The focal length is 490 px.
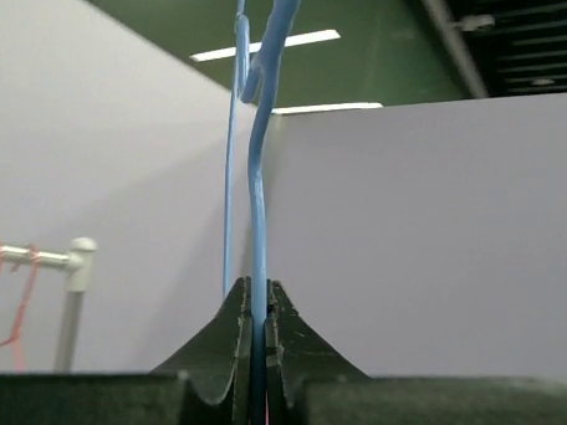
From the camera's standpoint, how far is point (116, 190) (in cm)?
83.5

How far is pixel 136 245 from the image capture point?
87.8cm

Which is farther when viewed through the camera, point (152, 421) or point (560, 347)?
point (560, 347)

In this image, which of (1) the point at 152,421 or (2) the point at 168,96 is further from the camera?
(2) the point at 168,96

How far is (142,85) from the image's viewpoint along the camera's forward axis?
0.860 metres

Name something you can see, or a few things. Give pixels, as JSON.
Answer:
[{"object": "wire", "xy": [260, 203]}]

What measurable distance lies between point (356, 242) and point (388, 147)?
0.213 m

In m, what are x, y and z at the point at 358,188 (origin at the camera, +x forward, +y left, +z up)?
(1.046, -0.160, 0.051)

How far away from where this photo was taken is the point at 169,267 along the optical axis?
3.126 ft

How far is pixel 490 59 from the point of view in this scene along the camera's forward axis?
5.986 ft

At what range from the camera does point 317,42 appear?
1506mm

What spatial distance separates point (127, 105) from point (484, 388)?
87.6cm

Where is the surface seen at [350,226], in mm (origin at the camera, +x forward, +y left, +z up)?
(1034, -141, -31)

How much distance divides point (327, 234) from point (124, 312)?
0.450m

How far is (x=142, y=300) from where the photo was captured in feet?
2.961

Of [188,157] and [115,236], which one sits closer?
[115,236]

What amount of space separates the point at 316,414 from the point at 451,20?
5.789 ft

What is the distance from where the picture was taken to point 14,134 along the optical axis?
0.684m
